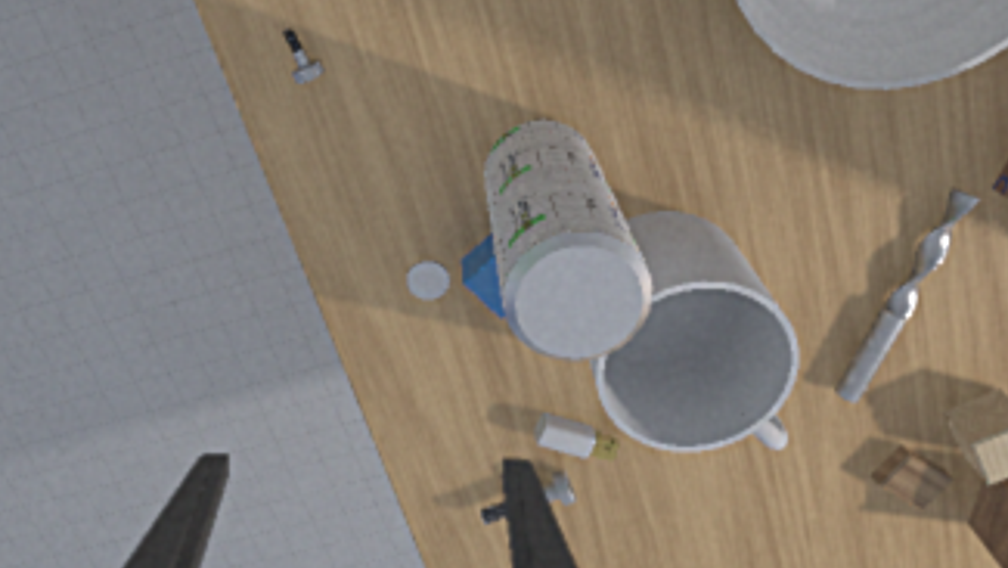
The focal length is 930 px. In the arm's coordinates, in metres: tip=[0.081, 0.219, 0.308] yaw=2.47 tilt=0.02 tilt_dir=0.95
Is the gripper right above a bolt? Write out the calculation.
Bolt: at (302, 60)
Where the gripper would land: (405, 62)
Error right in the image ≈ -0.046 m
Error up in the image ≈ 0.003 m
Image right, in the arm's axes = (cos(yaw), sin(yaw)) = (cos(2.47), sin(2.47)) = (-0.783, 0.622)
Image up, in the arm's axes = (-sin(yaw), cos(yaw)) = (-0.622, -0.783)
Move = error right · image right + error up · image up = -0.046 · (-0.783, 0.622) + 0.003 · (-0.622, -0.783) = (0.034, -0.031) m
New position = tip + move = (0.081, 0.219) + (0.034, -0.031) = (0.115, 0.188) m
Distance to move = √(0.034² + (-0.031)²) = 0.046 m
Lined up (within 0.02 m)? 0.046 ≥ 0.02, so no
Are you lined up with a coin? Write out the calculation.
Coin: at (426, 280)
Where the gripper would land: (405, 62)
Error right in the image ≈ 0.011 m
Error up in the image ≈ -0.112 m
Image right, in the arm's axes = (cos(yaw), sin(yaw)) = (cos(2.47), sin(2.47)) = (-0.783, 0.622)
Image up, in the arm's axes = (-sin(yaw), cos(yaw)) = (-0.622, -0.783)
Move = error right · image right + error up · image up = 0.011 · (-0.783, 0.622) + (-0.112) · (-0.622, -0.783) = (0.061, 0.095) m
New position = tip + move = (0.081, 0.219) + (0.061, 0.095) = (0.142, 0.314) m
Distance to move = √(0.061² + 0.095²) = 0.113 m
Lined up (within 0.02 m)? 0.113 ≥ 0.02, so no
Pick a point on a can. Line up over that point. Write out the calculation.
Can: at (562, 246)
Where the gripper would land: (405, 62)
Error right in the image ≈ 0.058 m
Error up in the image ≈ -0.029 m
Image right, in the arm's axes = (cos(yaw), sin(yaw)) = (cos(2.47), sin(2.47)) = (-0.783, 0.622)
Image up, in the arm's axes = (-sin(yaw), cos(yaw)) = (-0.622, -0.783)
Move = error right · image right + error up · image up = 0.058 · (-0.783, 0.622) + (-0.029) · (-0.622, -0.783) = (-0.027, 0.059) m
New position = tip + move = (0.081, 0.219) + (-0.027, 0.059) = (0.054, 0.278) m
Distance to move = √((-0.027)² + 0.059²) = 0.065 m
Lined up to begin with (within 0.02 m)? 0.065 ≥ 0.02, so no
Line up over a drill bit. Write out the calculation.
Drill bit: at (900, 302)
Where the gripper would land: (405, 62)
Error right in the image ≈ 0.250 m
Error up in the image ≈ -0.117 m
Image right, in the arm's axes = (cos(yaw), sin(yaw)) = (cos(2.47), sin(2.47)) = (-0.783, 0.622)
Image up, in the arm's axes = (-sin(yaw), cos(yaw)) = (-0.622, -0.783)
Move = error right · image right + error up · image up = 0.250 · (-0.783, 0.622) + (-0.117) · (-0.622, -0.783) = (-0.123, 0.247) m
New position = tip + move = (0.081, 0.219) + (-0.123, 0.247) = (-0.042, 0.466) m
Distance to move = √((-0.123)² + 0.247²) = 0.276 m
Lined up to begin with (within 0.02 m)? 0.276 ≥ 0.02, so no
